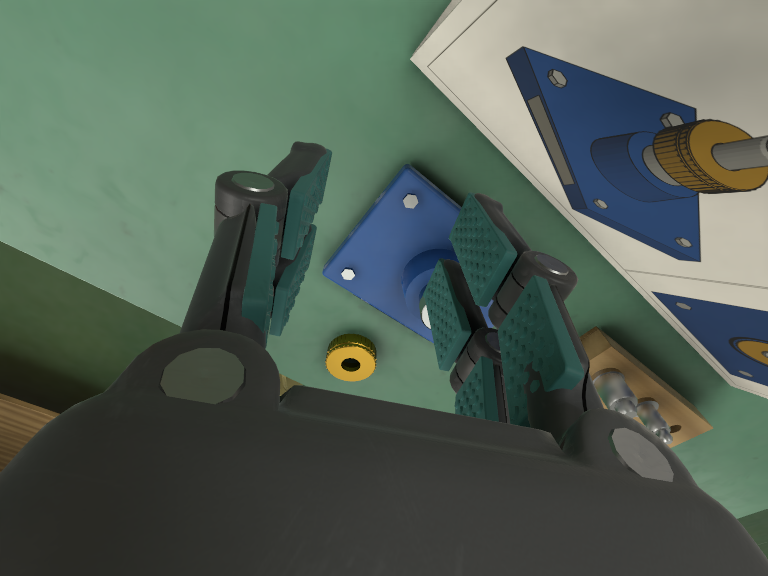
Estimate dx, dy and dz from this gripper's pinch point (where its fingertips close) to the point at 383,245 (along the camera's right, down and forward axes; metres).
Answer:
(0.000, -0.016, 0.117)

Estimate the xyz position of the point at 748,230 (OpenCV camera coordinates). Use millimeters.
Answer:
(166, -26, 159)

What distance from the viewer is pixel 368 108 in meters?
0.21

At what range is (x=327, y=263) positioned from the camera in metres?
0.26

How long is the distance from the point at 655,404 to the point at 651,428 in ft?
0.09

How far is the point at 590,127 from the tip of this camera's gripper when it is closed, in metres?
0.12

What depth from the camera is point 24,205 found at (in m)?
0.24

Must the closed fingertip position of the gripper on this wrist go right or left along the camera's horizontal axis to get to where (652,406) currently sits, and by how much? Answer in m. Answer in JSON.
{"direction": "right", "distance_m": 0.243}

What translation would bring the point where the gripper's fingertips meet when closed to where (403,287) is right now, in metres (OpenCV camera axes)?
(0.014, 0.013, 0.122)

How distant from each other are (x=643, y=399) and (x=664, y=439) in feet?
0.11

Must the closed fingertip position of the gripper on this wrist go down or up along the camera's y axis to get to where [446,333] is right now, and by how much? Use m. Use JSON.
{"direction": "down", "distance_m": 0.030}

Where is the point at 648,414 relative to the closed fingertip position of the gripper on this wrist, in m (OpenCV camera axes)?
(0.235, 0.126, 0.183)

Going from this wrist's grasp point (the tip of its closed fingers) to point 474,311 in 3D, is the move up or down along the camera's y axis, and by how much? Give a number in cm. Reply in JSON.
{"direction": "down", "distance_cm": 2.2}

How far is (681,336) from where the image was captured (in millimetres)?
313

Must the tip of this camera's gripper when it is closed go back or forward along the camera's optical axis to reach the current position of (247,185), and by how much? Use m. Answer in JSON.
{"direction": "back", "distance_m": 0.051}

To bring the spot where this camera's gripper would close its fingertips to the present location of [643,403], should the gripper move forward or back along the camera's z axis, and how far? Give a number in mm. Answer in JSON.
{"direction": "forward", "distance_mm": 190}

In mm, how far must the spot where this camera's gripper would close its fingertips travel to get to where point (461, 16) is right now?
108

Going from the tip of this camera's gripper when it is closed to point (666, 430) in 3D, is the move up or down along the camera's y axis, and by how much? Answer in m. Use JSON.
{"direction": "down", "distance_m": 0.135}

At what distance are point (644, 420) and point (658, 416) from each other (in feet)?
0.04

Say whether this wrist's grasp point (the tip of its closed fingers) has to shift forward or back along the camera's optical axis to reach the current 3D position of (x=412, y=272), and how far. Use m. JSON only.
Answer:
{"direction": "forward", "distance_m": 0.112}
